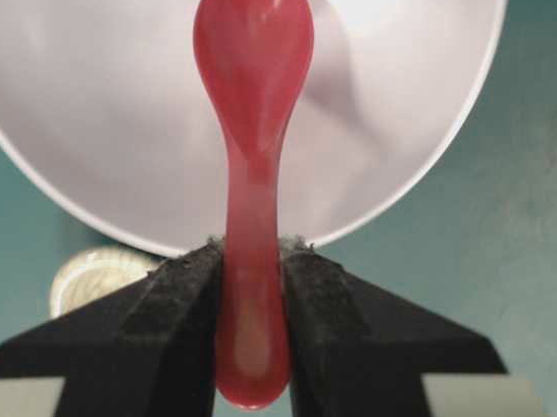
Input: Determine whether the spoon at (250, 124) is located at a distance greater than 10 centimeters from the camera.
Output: Yes
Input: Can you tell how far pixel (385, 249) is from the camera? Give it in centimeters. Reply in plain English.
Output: The depth of pixel (385, 249) is 28 centimeters.
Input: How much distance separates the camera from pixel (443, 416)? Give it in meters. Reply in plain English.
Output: The depth of pixel (443, 416) is 0.07 meters.
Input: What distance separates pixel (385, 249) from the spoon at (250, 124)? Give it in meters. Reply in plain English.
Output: Between pixel (385, 249) and the spoon at (250, 124), the distance is 0.13 meters.
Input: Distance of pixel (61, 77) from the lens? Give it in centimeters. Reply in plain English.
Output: Pixel (61, 77) has a depth from the camera of 21 centimeters.
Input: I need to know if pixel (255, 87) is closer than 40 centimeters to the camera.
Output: Yes
